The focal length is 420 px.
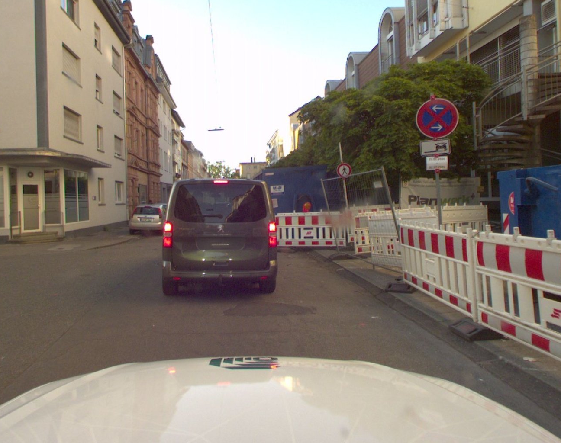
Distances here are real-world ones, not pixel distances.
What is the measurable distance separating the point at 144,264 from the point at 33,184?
9765 millimetres

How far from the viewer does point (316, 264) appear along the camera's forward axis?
1020 cm

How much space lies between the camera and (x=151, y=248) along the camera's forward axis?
13401mm

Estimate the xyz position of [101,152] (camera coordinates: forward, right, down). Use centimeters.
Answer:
(2184, -988, -372)

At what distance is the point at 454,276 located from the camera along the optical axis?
17.2ft

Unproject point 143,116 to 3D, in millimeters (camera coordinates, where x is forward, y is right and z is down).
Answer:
(32914, -11380, -8501)

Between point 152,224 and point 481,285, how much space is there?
1660 centimetres

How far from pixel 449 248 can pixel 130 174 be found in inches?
1011

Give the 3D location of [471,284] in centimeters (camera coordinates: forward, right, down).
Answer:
(482, 202, 66)

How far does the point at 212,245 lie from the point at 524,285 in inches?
157

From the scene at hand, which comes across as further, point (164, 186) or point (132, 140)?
point (164, 186)

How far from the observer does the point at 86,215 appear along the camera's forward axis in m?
19.5

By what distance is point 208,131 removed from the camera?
33868 millimetres

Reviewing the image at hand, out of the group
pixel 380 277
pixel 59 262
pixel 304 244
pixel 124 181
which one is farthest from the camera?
pixel 124 181

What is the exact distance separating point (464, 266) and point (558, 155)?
11950mm

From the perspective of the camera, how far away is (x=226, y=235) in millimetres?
6394

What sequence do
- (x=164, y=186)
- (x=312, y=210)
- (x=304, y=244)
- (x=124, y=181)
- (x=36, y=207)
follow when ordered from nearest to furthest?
(x=304, y=244) → (x=312, y=210) → (x=36, y=207) → (x=124, y=181) → (x=164, y=186)

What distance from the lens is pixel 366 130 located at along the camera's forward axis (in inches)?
509

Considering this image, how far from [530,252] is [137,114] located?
29586mm

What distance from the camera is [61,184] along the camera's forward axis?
16596 millimetres

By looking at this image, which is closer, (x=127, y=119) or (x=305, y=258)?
(x=305, y=258)

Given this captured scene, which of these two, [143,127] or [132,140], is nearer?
[132,140]

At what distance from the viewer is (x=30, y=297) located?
670 cm
